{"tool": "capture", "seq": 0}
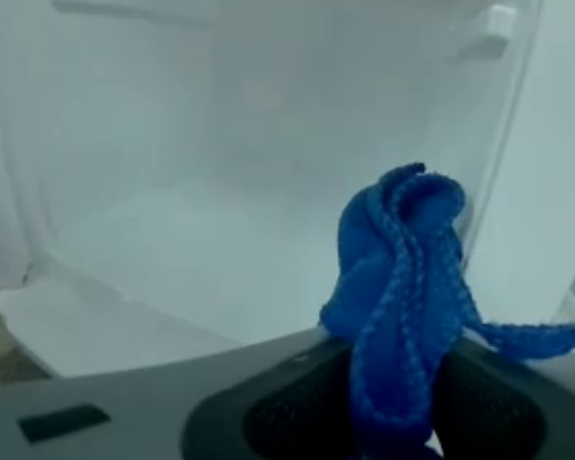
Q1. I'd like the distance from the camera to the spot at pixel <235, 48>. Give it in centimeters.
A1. Approx. 24.5 centimeters

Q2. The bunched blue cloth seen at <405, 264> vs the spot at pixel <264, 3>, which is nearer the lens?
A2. The bunched blue cloth seen at <405, 264>

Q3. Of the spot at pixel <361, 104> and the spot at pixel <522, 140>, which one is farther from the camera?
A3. The spot at pixel <361, 104>

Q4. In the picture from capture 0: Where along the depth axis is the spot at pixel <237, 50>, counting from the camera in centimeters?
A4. Approx. 24.5 centimeters

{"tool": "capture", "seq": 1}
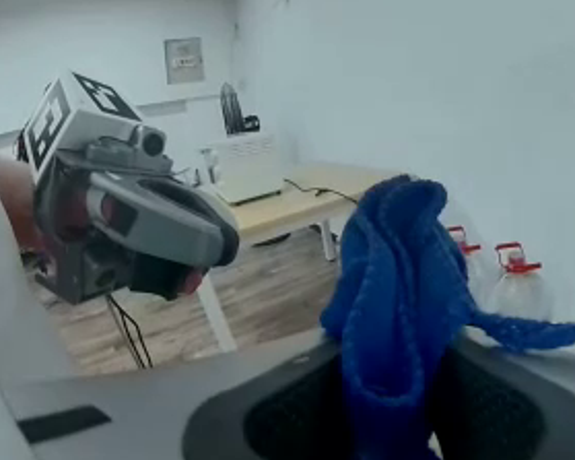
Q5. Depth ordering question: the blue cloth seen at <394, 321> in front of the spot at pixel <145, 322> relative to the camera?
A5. Yes

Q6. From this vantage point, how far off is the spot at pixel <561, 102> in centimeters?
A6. Approx. 66.1 centimeters

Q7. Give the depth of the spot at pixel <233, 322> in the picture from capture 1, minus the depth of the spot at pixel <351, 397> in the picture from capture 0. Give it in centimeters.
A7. 187.4 centimeters

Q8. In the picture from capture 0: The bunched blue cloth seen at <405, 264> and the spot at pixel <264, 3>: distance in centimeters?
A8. Approx. 23.6 centimeters

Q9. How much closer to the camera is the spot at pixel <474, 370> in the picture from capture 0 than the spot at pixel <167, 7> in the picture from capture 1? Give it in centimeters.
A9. 333.4 centimeters

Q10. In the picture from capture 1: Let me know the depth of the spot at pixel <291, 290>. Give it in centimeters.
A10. Approx. 216.7 centimeters

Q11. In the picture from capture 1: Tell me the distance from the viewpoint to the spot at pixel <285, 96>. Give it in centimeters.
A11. Approx. 263.9 centimeters

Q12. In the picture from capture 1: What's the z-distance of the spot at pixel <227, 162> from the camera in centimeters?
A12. Approx. 128.7 centimeters

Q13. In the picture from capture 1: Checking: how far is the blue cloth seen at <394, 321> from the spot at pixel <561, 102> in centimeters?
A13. Approx. 107.2 centimeters

